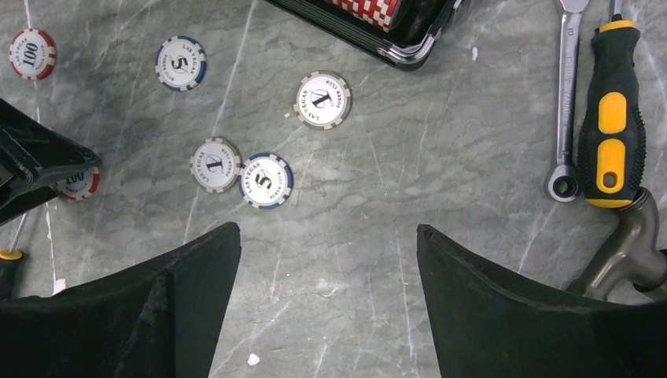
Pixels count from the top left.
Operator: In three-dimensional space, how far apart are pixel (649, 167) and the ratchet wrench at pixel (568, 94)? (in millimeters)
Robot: That's roughly 65 millimeters.
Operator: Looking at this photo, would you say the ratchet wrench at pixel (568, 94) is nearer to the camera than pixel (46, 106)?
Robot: yes
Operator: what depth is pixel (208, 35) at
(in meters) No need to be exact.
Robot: Approximately 0.25 meters.
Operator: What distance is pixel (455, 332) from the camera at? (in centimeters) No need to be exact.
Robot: 10 centimeters from the camera.
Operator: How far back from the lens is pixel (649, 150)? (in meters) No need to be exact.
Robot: I'd estimate 0.20 meters.
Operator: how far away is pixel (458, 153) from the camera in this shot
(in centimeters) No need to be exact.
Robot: Approximately 22 centimeters.
